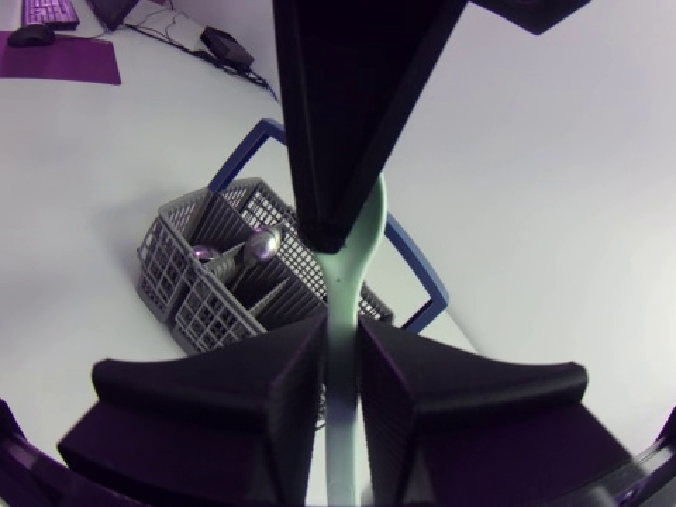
(1) depth from camera for the pale green utensil at (361, 261)
A rough figure will do.
Solution: 10cm.
(2) Check which of pixel (73, 275) and pixel (357, 354) is farther from the camera.
Solution: Pixel (73, 275).
(3) How much distance separates the camera from pixel (117, 59)? A rough figure will do.
Solution: 50cm.
